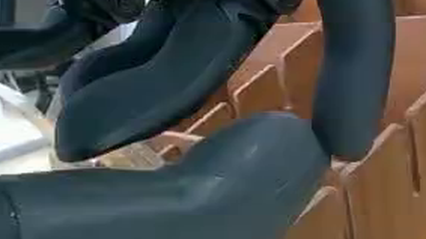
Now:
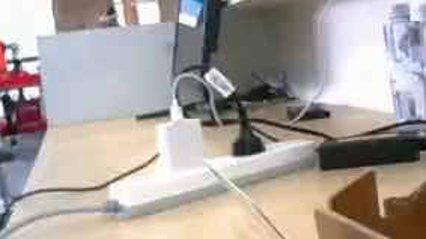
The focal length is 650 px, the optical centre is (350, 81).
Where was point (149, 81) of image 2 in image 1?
out of view
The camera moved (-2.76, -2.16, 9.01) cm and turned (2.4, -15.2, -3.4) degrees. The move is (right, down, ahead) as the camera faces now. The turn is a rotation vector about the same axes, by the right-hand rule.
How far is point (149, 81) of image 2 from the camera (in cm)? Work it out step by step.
Same point in image 1: out of view, so can't triangulate
Depth by eye: about 159.5 cm
